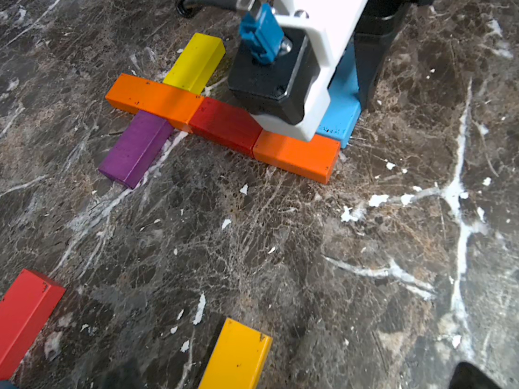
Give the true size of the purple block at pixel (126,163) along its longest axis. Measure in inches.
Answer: ~2.3 in.
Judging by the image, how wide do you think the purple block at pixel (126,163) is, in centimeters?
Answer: ~3.2 cm.
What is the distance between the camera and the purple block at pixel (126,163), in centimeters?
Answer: ~24.7 cm.
